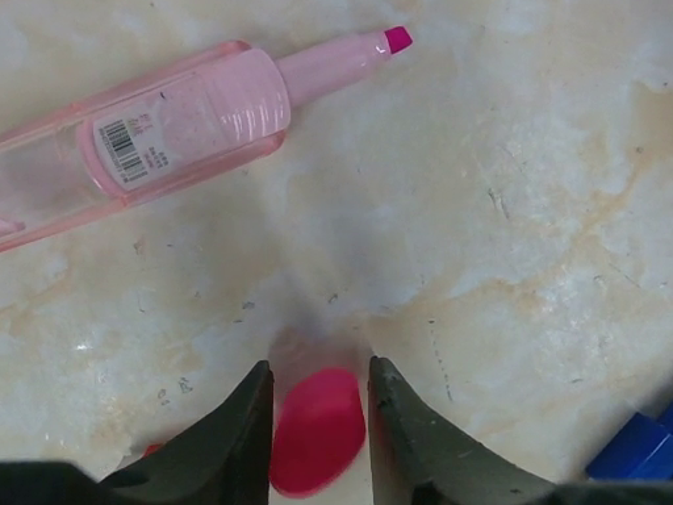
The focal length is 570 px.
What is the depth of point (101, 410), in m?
0.156
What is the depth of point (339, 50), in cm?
12.8
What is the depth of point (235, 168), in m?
0.143
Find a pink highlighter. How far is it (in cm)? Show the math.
Pixel: (182, 124)
Edge pixels: (132, 81), (175, 189)
Apparent size = √((175 − 132)² + (189 − 81)²) = 116 px
True size ≈ 2.5 cm
Distance = focal length × true size ÷ apparent size = 570 × 2.5 ÷ 116 = 12.3 cm
